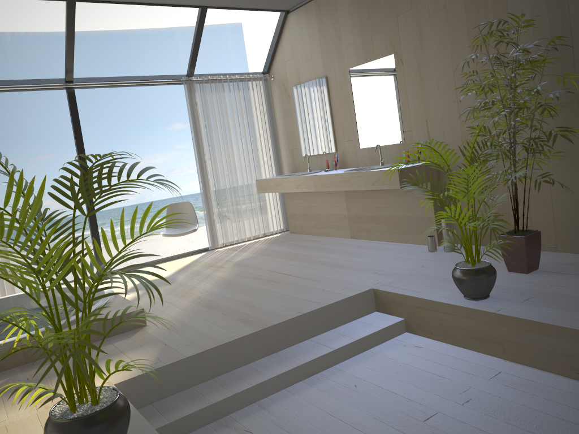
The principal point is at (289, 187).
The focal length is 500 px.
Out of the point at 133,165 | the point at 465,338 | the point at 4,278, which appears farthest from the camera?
the point at 465,338

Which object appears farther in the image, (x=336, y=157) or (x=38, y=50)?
(x=38, y=50)

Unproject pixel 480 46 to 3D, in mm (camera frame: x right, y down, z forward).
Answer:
(1357, -1000, 3550)

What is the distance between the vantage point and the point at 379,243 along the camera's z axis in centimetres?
509

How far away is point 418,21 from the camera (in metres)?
4.54

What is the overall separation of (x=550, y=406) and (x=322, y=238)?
372 cm

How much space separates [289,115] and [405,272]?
10.2 ft

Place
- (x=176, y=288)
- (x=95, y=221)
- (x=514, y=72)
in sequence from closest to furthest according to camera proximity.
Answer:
(x=514, y=72) < (x=176, y=288) < (x=95, y=221)

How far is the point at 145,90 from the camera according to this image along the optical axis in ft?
51.3

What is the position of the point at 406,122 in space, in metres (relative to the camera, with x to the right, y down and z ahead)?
(1.14, -0.62, 4.84)

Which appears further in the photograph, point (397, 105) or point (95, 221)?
point (95, 221)

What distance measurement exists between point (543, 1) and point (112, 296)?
12.7 feet

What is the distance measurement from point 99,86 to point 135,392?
3777mm

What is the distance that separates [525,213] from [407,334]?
149 centimetres

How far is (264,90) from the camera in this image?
21.3 feet

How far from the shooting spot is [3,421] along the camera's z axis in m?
2.32

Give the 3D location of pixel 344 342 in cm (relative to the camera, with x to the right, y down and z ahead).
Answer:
(34, 97, 311)

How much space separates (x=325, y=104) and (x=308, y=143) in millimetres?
590

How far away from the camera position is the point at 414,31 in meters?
4.60

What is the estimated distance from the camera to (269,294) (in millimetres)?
3816

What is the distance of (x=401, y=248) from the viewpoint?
474 cm

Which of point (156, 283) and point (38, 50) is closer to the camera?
point (156, 283)

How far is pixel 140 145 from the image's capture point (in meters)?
15.6
